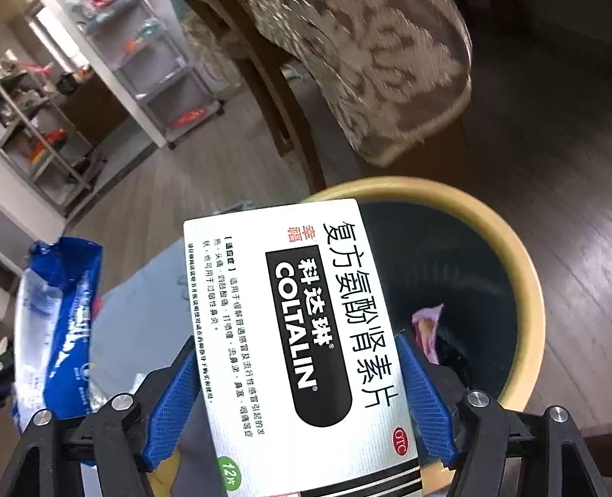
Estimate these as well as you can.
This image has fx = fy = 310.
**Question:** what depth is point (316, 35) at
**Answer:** 7.0 inches

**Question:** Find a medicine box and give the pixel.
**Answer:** (301, 370)

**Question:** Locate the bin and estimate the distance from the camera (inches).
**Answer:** (523, 291), 6.4 inches

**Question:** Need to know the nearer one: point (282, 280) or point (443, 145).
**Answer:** point (282, 280)

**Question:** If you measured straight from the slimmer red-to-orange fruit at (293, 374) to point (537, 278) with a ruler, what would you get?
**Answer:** not visible

